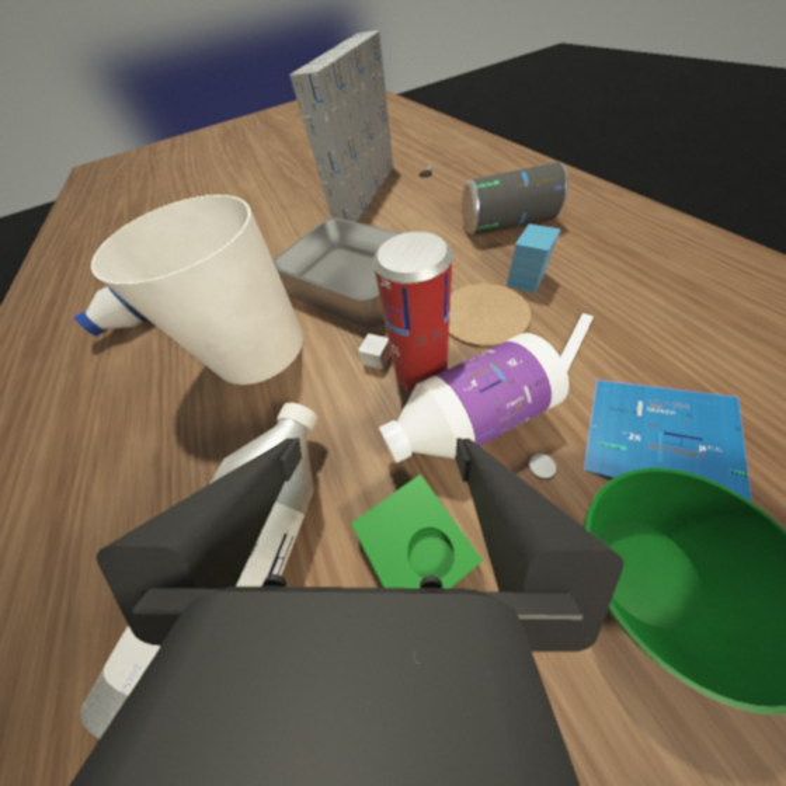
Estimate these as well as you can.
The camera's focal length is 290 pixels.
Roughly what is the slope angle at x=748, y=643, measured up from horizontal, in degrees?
63
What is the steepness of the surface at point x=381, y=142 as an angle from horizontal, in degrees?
90
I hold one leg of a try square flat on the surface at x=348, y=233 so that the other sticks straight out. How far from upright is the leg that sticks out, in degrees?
90
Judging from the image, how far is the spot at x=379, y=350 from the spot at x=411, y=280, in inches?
5
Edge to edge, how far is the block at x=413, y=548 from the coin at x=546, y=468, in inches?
3
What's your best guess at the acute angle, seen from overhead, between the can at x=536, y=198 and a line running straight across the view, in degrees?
7
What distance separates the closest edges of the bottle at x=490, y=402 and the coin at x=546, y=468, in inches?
1
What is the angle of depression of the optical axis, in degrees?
56
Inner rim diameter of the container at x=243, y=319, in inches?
5
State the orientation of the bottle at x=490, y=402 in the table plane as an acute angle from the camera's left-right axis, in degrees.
26
